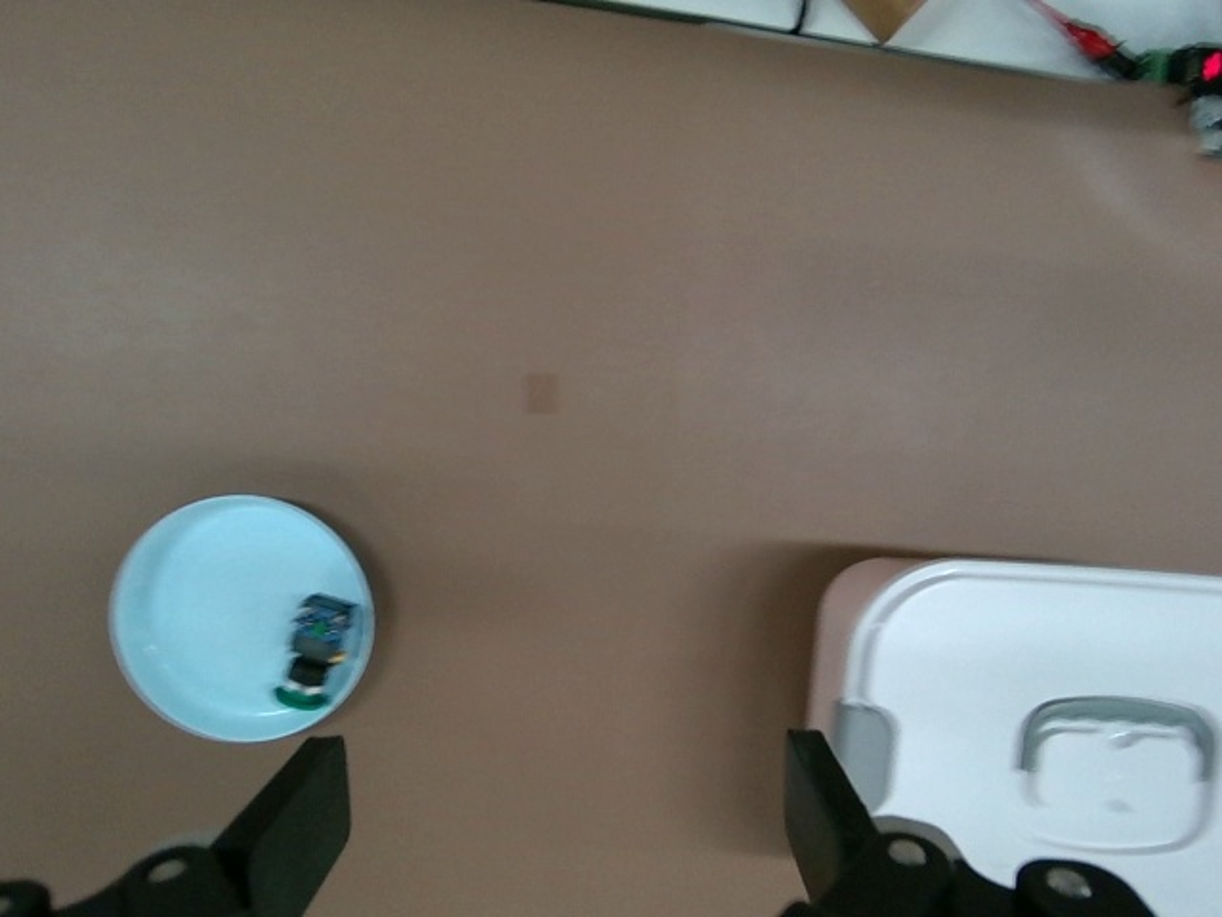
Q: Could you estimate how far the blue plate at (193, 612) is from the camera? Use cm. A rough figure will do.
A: ~55 centimetres
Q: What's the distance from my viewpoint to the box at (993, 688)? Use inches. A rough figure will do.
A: ~17 inches
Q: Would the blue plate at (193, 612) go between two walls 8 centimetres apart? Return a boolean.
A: false
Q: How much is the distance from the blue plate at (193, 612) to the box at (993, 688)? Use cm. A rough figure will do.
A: ~55 centimetres
